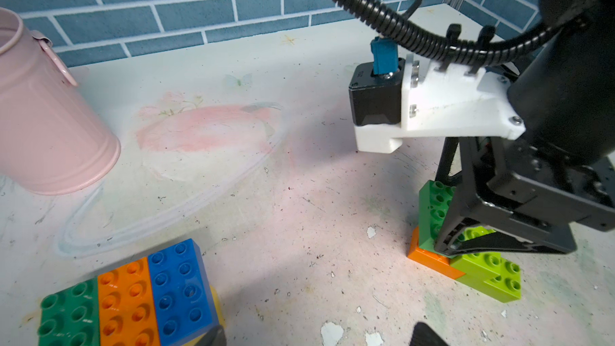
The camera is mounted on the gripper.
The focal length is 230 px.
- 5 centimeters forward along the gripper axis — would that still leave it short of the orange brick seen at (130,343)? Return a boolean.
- False
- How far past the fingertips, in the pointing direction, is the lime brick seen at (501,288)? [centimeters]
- 8.4 centimeters
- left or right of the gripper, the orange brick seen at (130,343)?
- Left
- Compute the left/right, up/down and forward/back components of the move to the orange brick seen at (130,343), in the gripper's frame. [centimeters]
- Left by 12.0 centimeters / down by 5.5 centimeters / forward by 2.8 centimeters
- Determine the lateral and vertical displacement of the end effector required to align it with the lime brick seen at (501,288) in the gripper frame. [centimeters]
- Right by 16.2 centimeters / down by 7.1 centimeters
